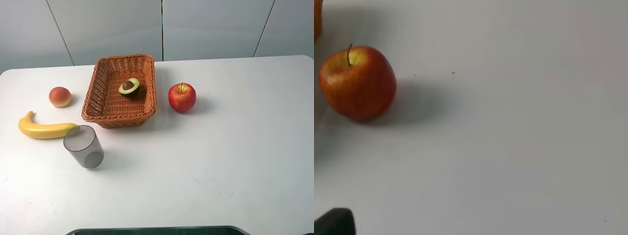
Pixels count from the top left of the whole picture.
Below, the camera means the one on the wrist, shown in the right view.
1. Could you tell me the width of the apple at pixel (358, 81)? A rough figure will do. Tell me briefly.
I'd put it at 3 in.
2. How far into the scene is the apple at pixel (358, 81), counting from the camera? A rough figure will do. Tell me briefly.
The apple at pixel (358, 81) sits about 19 in away.
